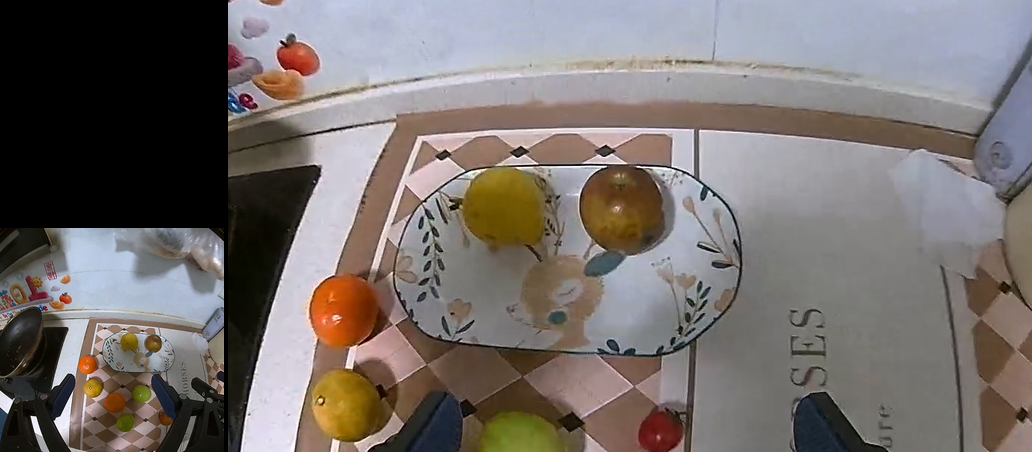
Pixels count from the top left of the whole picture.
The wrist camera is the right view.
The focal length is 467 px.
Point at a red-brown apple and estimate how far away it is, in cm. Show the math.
Location: (621, 208)
Edge pixels: (617, 254), (631, 165)
Size in pixels = √((631 − 617)² + (254 − 165)²) = 90 px
Actual size ≈ 6.4 cm
Depth = focal length × actual size ÷ size in pixels = 467 × 6.4 ÷ 90 = 33.2 cm
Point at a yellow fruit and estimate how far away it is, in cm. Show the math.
Location: (505, 204)
Edge pixels: (503, 166), (503, 244)
Size in pixels = 244 − 166 = 78 px
Actual size ≈ 5.9 cm
Depth = focal length × actual size ÷ size in pixels = 467 × 5.9 ÷ 78 = 35.3 cm
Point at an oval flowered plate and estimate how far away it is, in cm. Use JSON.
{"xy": [704, 301], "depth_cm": 32.9}
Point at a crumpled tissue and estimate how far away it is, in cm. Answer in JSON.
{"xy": [949, 212], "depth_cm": 34.6}
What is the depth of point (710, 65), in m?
0.393
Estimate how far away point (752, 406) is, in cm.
30.9
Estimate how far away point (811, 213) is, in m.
0.368
